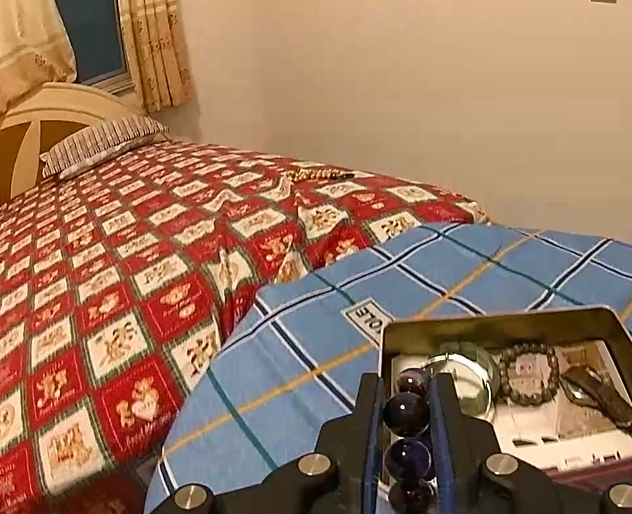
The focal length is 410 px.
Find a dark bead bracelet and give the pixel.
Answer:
[408,460]

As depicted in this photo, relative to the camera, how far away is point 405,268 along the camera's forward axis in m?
0.445

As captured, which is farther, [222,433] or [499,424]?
[222,433]

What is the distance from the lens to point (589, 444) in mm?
218

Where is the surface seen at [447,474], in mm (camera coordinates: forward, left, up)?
(71, -25, -44)

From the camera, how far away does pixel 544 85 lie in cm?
110.6

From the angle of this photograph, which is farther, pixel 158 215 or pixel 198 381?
pixel 158 215

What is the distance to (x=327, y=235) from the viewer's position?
54.9 centimetres

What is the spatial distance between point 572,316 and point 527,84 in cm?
118.5

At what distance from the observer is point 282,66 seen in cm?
210.1

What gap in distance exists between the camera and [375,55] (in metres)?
1.600

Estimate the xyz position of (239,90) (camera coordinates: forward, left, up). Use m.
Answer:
(2.390, 0.521, 1.039)

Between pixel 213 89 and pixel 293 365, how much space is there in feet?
7.646

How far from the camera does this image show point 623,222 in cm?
107.7

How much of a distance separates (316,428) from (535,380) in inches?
7.13

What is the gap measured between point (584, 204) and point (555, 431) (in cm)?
123.5

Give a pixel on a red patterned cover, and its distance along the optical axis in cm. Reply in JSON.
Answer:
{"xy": [69, 300], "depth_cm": 55.6}

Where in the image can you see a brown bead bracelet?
(527, 367)

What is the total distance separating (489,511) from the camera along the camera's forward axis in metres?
0.060

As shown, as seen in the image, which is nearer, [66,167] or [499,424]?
[499,424]
